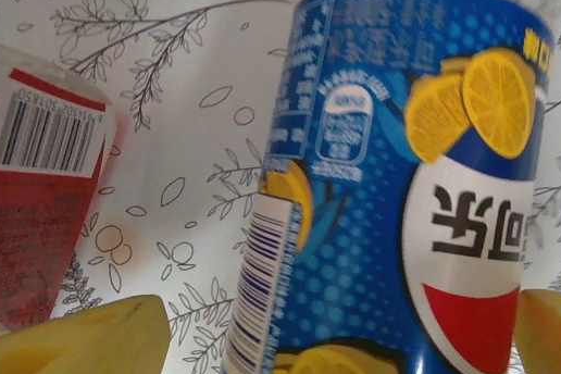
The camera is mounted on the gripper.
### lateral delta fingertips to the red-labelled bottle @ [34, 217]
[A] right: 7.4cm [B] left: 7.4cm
[B] left: 7.4cm

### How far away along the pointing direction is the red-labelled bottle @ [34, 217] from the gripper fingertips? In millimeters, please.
16mm.

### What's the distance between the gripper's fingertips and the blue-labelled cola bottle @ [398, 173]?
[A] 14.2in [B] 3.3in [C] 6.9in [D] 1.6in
[D] 1.6in

